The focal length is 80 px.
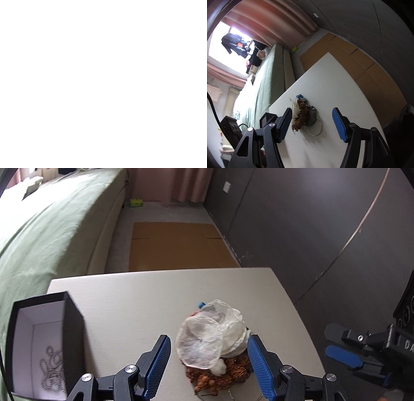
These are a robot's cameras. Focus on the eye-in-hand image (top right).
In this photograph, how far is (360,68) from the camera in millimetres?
581

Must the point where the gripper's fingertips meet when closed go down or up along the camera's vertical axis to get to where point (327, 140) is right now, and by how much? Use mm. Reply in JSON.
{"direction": "down", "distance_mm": 93}

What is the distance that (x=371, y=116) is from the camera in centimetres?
12.3

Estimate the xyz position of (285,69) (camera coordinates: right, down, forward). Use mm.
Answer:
(-319, -235, 913)

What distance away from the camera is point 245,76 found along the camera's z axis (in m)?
1.591

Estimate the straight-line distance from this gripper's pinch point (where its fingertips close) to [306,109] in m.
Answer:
0.090

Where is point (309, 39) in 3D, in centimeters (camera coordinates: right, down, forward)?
(-4.5, -95.1, 133.0)

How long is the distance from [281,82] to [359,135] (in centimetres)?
72.9

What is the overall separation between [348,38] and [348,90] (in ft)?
2.755

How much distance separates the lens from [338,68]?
0.702ft

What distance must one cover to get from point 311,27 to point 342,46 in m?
0.888

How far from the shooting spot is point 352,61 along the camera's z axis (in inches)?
25.85

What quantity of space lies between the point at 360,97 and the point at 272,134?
17.3cm

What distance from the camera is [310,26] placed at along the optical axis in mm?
1172

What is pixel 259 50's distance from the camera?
128.2 centimetres

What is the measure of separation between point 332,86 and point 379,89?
0.495 m

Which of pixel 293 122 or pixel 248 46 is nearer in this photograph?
pixel 293 122

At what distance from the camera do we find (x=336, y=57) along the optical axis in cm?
79.2

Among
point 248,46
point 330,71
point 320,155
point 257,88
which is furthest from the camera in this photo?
point 248,46

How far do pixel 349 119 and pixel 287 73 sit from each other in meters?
0.859

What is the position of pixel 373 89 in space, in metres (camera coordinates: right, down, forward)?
(0.462, 0.007, 0.463)

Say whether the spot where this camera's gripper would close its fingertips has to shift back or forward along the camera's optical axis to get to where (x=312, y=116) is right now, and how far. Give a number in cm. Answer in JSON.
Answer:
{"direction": "forward", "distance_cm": 8.3}

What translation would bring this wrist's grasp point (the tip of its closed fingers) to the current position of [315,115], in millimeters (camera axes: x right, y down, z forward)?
(9, 36, 87)

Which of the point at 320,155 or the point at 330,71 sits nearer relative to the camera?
the point at 320,155

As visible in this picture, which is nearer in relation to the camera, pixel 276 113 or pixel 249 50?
pixel 276 113

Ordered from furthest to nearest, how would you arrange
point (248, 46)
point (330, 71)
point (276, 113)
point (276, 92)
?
point (248, 46)
point (276, 92)
point (276, 113)
point (330, 71)

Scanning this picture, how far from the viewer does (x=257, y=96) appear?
72.7cm
